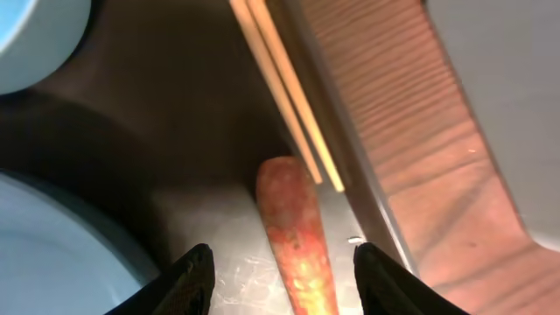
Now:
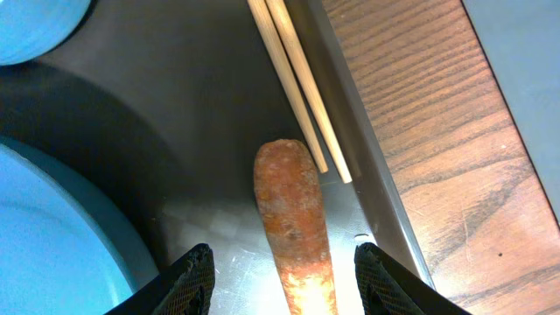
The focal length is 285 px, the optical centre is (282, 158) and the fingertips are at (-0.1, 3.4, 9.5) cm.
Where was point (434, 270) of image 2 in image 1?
[419, 264]
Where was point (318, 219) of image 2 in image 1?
[318, 228]
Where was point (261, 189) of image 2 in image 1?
[265, 204]
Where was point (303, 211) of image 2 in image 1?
[305, 222]
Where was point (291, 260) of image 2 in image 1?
[296, 267]
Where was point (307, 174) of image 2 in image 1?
[307, 188]
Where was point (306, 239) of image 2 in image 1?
[309, 247]
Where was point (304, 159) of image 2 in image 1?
[303, 175]
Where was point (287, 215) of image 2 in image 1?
[291, 227]
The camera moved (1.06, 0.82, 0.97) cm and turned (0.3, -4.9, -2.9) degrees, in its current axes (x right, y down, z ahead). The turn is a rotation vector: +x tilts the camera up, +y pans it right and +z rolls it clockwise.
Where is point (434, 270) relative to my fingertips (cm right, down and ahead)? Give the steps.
In image 1: (419, 264)
Lens distortion: small, but the point shifts too little to triangulate reliably
Estimated depth ≈ 14.4 cm
Right of the camera = (x − centre x) × depth ÷ focal length = (434 − 282) × 14.4 ÷ 285 = 7.7 cm
Down from the camera = (y − centre y) × depth ÷ focal length = (270 − 158) × 14.4 ÷ 285 = 5.7 cm
Offset = (right, down, depth) − fingertips = (7.7, 5.7, 14.4) − (-0.1, 3.4, 9.5) = (7.8, 2.3, 4.9) cm
Between the fingers? no
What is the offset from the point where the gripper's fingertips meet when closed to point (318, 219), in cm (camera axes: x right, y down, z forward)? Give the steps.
In image 1: (318, 228)
Lens distortion: small
With the camera's turn undone = (318, 228) rotated by (-0.3, 4.9, 2.9) degrees = (339, 233)
Disparity in x = 339 − 318 = 21 px
Pixels from centre = 339 − 282 = 57 px
Depth = (focal length × move right − pixels from centre × move ahead) ÷ disparity = (285 × 1.06 − 57 × 0.97) ÷ 21 = (302.1 − 55.29) ÷ 21 = 246.81 ÷ 21 = 11.8 cm
Right of the camera = (x − centre x) × depth ÷ focal length = (318 − 282) × 11.8 ÷ 285 = 1.5 cm
Down from the camera = (y − centre y) × depth ÷ focal length = (219 − 158) × 11.8 ÷ 285 = 2.5 cm
Offset = (right, down, depth) − fingertips = (1.5, 2.5, 11.8) − (-0.1, 3.4, 9.5) = (1.6, -0.9, 2.3) cm
Between the fingers? no
